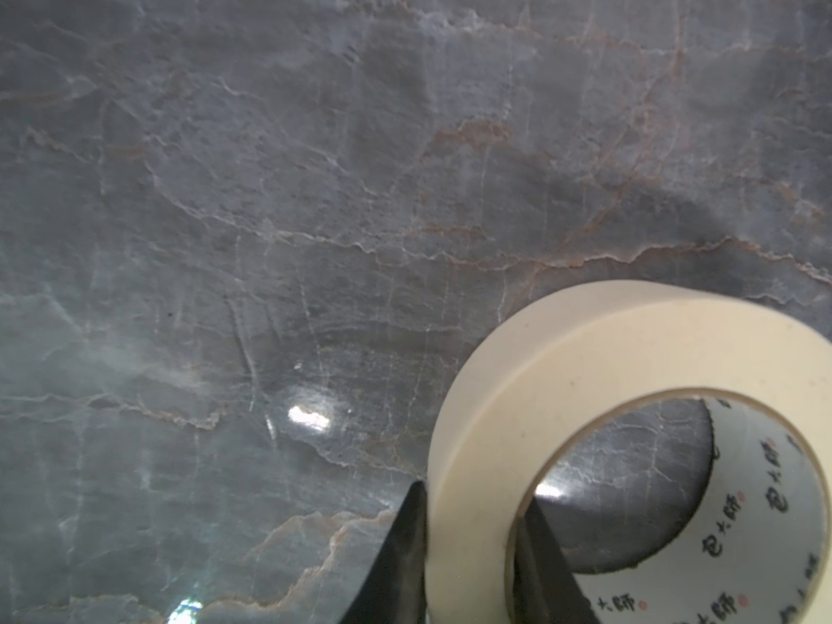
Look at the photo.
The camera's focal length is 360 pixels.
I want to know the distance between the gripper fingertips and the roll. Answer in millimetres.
Measured at the fingertips, my distance to the roll is 86 millimetres.
